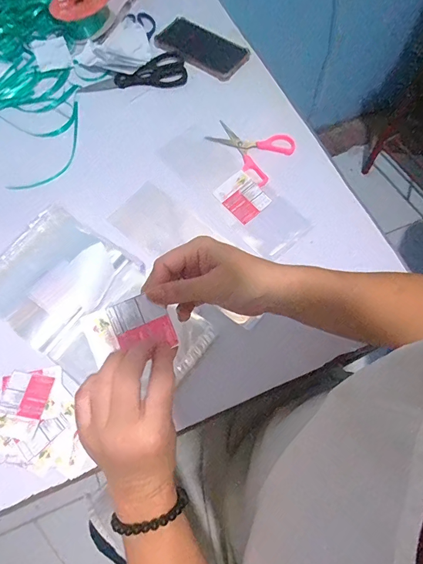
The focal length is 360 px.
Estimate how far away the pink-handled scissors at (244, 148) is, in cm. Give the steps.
Opposite edges: (207, 136), (265, 186)
True size across the line of sight ≈ 12.1 cm
Size in the image = sqrt((265 - 207)^2 + (186 - 136)^2) = 77 px
Distance from the camera = focal length * true size / size in the image = 360 * 12.1 / 77 = 56.6 cm
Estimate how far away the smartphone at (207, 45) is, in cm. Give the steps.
Opposite edges: (163, 29), (240, 67)
True size across the line of sight ≈ 15.5 cm
Size in the image = sqrt((240 - 163)^2 + (67 - 29)^2) = 86 px
Distance from the camera = focal length * true size / size in the image = 360 * 15.5 / 86 = 64.9 cm
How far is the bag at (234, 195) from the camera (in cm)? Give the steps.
Opposite edges: (178, 137), (287, 250)
True size across the line of sight ≈ 23.9 cm
Size in the image = sqrt((287 - 178)^2 + (250 - 137)^2) = 157 px
Distance from the camera = focal length * true size / size in the image = 360 * 23.9 / 157 = 54.8 cm
